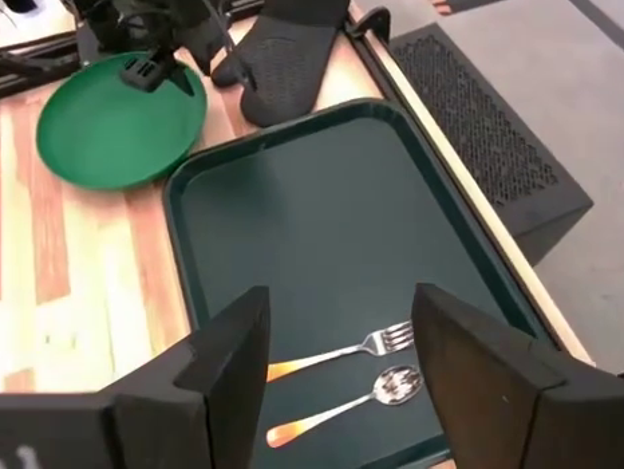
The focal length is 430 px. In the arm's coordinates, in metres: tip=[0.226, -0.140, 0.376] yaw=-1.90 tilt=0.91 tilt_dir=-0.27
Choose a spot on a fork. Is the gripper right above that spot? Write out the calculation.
Fork: at (386, 341)
Where the gripper would land: (336, 443)
Offset right in the image: about 0.060 m
Offset up in the image: about 0.104 m
Image right, in the arm's axes = (cos(yaw), sin(yaw)) = (cos(-1.90), sin(-1.90)) = (-0.323, -0.946)
Image up, in the arm's axes = (-sin(yaw), cos(yaw)) = (0.946, -0.323)
Move = offset right * image right + offset up * image up = 0.060 * (-0.323, -0.946) + 0.104 * (0.946, -0.323) = (0.079, -0.090) m
Goal = tip + move = (0.226, -0.140) + (0.079, -0.090) = (0.305, -0.230) m
Distance to move = sqrt(0.079^2 + (-0.090)^2) = 0.120 m
Lined up (within 0.02 m)? 0.120 >= 0.02, so no
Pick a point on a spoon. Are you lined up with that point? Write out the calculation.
Spoon: at (395, 386)
Where the gripper would land: (336, 443)
Offset right in the image: about 0.065 m
Offset up in the image: about 0.055 m
Image right, in the arm's axes = (cos(yaw), sin(yaw)) = (cos(-1.90), sin(-1.90)) = (-0.323, -0.946)
Image up, in the arm's axes = (-sin(yaw), cos(yaw)) = (0.946, -0.323)
Move = offset right * image right + offset up * image up = 0.065 * (-0.323, -0.946) + 0.055 * (0.946, -0.323) = (0.031, -0.079) m
Goal = tip + move = (0.226, -0.140) + (0.031, -0.079) = (0.257, -0.219) m
Distance to move = sqrt(0.031^2 + (-0.079)^2) = 0.085 m
Lined up (within 0.02 m)? 0.085 >= 0.02, so no
